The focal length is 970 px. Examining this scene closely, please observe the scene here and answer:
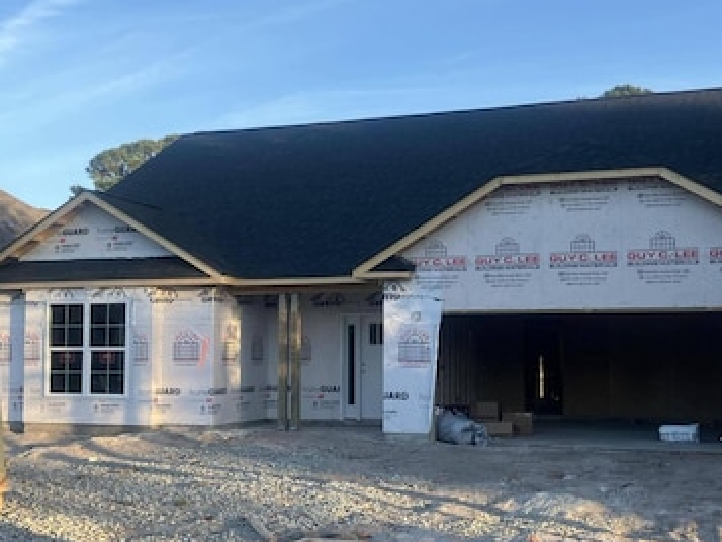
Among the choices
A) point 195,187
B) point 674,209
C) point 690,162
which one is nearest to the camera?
point 674,209

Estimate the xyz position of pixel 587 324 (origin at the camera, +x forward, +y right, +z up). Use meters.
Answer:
(23.11, 5.38, -1.28)

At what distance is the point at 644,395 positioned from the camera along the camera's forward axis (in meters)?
22.6

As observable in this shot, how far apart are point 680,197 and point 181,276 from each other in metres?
9.12

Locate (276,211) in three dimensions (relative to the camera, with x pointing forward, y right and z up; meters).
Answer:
(21.98, -1.92, 1.34)

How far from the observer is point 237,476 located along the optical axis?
12780 mm

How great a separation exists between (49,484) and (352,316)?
9171 mm

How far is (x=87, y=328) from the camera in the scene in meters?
19.3

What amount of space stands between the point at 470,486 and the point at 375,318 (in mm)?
8087

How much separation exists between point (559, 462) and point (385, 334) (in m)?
4.01

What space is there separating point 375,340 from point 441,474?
6978mm

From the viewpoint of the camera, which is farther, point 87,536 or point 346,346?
point 346,346

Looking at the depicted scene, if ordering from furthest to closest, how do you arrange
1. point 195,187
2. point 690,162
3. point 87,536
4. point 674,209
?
1. point 195,187
2. point 690,162
3. point 674,209
4. point 87,536

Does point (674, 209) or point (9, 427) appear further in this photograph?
point (9, 427)

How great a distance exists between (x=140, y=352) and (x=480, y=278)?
6895 mm

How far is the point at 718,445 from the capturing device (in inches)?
652

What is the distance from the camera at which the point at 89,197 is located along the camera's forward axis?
19449mm

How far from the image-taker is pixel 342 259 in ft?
62.1

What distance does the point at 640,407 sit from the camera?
22618 millimetres

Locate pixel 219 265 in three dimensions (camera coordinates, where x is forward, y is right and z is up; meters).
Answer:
(18.94, -2.76, 0.09)

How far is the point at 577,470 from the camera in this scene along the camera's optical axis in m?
13.8

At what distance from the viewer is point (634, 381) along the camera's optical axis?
22.8 meters
